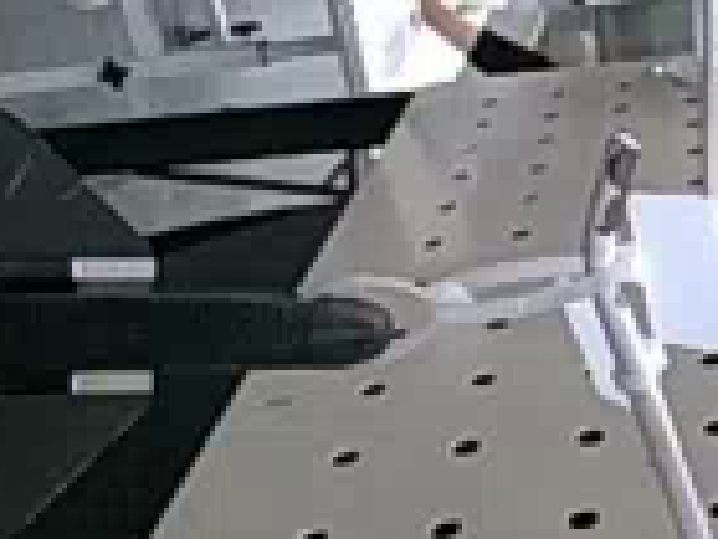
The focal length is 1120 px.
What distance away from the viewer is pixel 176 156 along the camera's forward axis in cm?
56.9

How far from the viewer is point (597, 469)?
23.6 cm

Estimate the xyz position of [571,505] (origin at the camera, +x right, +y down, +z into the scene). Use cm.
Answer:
(4.5, 4.9, 22.8)

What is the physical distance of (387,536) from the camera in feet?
0.77

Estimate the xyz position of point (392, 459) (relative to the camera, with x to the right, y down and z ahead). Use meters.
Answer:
(0.009, 0.044, 0.261)

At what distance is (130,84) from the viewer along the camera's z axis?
169.9 cm

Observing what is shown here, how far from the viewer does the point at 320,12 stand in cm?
155.7

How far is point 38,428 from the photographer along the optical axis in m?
0.15

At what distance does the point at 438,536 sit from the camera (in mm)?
233

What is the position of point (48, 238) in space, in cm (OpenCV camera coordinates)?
(-3.8, -0.4, 15.3)

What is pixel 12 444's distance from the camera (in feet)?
0.47

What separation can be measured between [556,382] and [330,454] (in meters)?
0.06

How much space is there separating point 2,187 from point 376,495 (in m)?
0.13

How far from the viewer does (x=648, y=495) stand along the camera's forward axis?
0.737 ft
